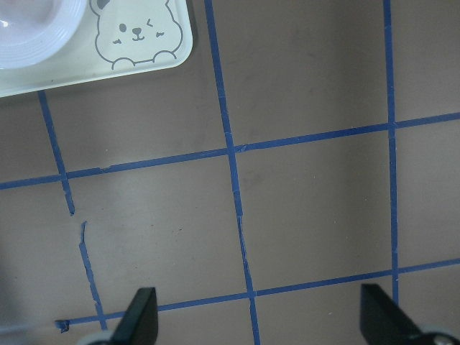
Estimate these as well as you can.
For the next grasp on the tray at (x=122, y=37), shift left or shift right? Left
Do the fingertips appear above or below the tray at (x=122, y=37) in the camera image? Below
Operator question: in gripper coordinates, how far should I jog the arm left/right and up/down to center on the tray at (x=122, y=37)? 158 mm left / 204 mm up
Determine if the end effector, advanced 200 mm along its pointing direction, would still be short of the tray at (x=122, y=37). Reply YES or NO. YES
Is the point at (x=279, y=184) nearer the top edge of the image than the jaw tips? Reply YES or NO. YES
